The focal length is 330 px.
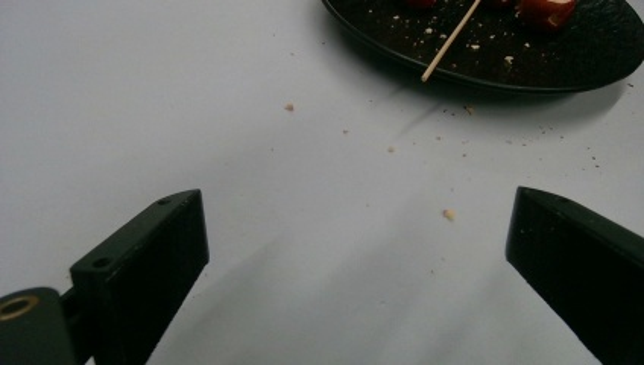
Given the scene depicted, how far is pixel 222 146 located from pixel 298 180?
4.0 centimetres

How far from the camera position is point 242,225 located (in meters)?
0.131

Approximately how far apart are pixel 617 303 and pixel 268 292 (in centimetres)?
9.4

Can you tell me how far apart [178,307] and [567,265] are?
0.091 m

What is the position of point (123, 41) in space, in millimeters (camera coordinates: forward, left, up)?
(196, 119, 85)

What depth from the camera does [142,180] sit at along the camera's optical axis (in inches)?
5.52

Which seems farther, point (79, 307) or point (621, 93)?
point (621, 93)

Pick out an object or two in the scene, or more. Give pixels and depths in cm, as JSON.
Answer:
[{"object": "plate", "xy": [576, 69], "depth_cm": 18.1}]

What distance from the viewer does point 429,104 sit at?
181 mm

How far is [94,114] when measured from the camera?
0.527 feet

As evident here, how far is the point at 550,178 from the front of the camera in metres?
0.155

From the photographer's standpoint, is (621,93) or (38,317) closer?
(38,317)

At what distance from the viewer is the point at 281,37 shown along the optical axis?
0.209 metres

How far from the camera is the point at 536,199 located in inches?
3.28

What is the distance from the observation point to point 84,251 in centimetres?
12.0

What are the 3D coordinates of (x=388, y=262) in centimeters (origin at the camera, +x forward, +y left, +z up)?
(12.6, -2.5, -3.0)

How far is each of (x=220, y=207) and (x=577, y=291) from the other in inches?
4.60

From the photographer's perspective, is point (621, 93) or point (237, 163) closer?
point (237, 163)
